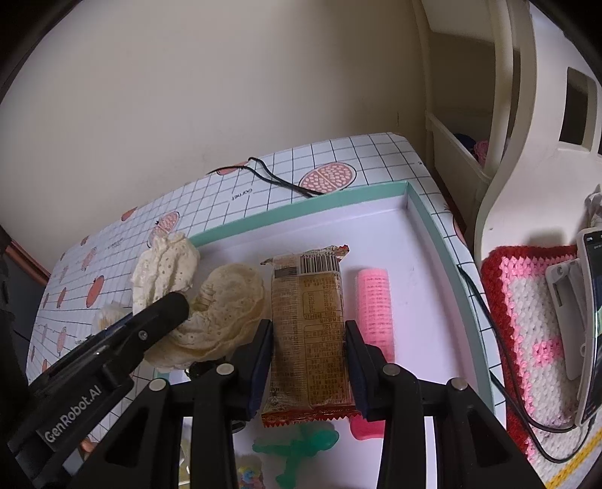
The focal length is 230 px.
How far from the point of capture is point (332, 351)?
0.10m

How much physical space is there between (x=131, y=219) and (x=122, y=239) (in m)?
0.05

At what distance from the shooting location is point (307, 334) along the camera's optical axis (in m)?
0.11

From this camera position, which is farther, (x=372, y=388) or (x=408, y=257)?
(x=408, y=257)

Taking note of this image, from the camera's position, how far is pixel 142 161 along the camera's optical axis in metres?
0.39

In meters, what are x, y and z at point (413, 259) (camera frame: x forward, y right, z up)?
(0.169, 0.085, 0.004)

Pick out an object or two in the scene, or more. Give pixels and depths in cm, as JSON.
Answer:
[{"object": "brown snack packet", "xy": [307, 319], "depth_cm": 11.0}, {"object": "tray", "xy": [301, 214], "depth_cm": 20.5}, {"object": "pink hair roller", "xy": [374, 312], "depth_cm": 13.3}]

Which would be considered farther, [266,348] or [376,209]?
[376,209]

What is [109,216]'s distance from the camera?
0.50 metres

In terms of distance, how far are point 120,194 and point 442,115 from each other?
0.75 m

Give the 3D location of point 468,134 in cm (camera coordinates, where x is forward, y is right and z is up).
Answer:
(29.9, 30.2, 24.3)

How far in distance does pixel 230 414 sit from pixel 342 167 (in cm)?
27.4

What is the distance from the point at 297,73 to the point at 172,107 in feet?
0.77

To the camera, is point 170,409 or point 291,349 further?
point 291,349

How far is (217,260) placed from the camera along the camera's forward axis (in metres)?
0.23

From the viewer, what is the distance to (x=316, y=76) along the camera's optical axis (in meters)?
0.28

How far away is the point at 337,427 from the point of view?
12.1 cm

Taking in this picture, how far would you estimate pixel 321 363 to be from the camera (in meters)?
0.10
